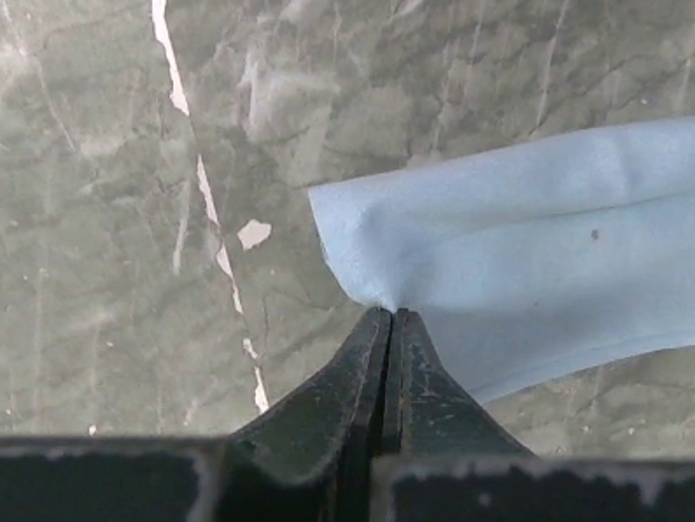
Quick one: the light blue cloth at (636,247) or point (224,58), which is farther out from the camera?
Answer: point (224,58)
